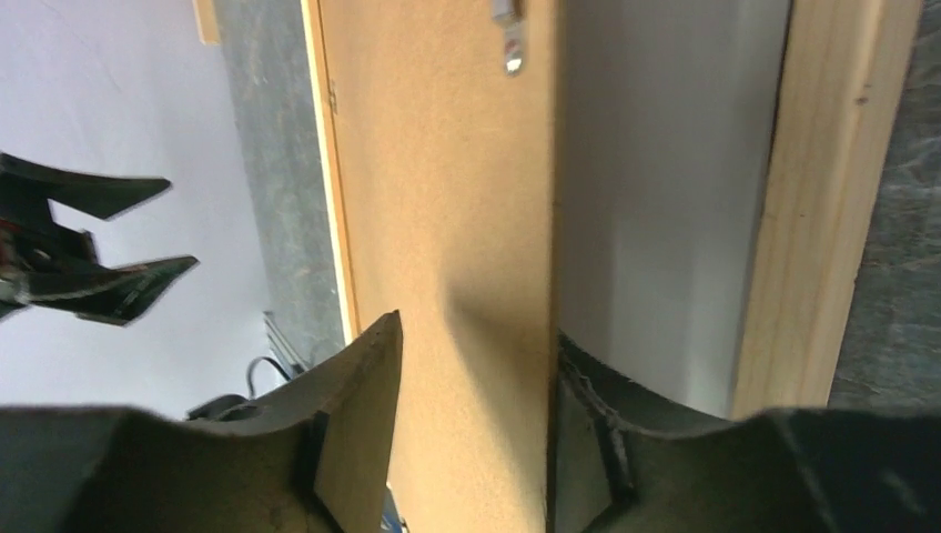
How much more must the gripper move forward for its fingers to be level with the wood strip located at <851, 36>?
2.3 cm
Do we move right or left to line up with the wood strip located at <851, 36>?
right
